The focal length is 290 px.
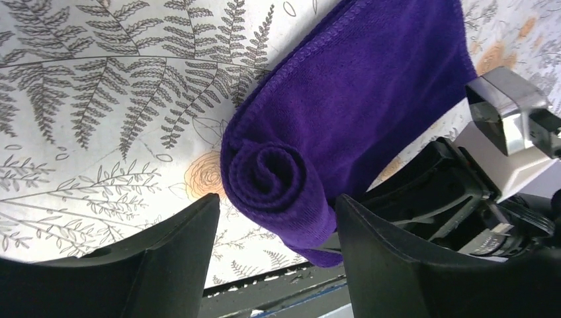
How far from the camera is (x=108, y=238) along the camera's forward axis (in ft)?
0.550

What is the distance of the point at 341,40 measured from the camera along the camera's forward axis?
0.169 meters

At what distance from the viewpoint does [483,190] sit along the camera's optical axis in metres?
0.176

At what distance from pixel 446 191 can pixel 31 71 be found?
228 mm

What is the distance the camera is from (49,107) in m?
0.120

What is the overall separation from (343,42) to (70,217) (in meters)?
0.182

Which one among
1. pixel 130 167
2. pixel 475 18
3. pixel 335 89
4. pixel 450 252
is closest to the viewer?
pixel 450 252

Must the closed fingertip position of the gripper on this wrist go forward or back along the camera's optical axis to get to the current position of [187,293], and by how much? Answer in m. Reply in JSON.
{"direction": "back", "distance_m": 0.049}

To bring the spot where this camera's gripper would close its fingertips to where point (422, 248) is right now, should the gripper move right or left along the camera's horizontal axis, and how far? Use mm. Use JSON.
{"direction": "right", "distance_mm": 42}

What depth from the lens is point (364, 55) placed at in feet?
0.606

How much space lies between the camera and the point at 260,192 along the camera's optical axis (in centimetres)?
15.8

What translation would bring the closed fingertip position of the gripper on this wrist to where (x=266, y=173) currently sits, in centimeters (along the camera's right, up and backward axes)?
(-0.6, 1.3, -0.7)

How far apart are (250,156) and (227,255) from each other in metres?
0.113

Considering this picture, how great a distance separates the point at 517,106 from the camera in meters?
0.155

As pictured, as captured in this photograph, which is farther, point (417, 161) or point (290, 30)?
point (417, 161)

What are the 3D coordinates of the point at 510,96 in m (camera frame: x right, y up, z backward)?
(0.130, 0.037, -0.160)

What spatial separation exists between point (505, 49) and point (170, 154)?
33.4cm

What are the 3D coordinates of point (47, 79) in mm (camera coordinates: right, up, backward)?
(-96, 33, -115)

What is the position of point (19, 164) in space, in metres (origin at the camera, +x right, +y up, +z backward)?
(-0.117, -0.001, -0.125)

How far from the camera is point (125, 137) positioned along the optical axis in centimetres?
14.2

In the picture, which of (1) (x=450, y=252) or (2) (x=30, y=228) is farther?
(2) (x=30, y=228)

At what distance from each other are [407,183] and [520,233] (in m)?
0.090

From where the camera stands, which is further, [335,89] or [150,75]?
[335,89]

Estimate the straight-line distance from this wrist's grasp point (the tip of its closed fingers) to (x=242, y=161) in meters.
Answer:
0.028

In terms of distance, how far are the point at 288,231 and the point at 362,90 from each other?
111 millimetres

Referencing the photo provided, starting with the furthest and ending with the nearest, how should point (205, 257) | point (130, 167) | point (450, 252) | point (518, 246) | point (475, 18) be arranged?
point (475, 18), point (518, 246), point (130, 167), point (205, 257), point (450, 252)

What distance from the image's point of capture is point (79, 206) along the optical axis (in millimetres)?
149
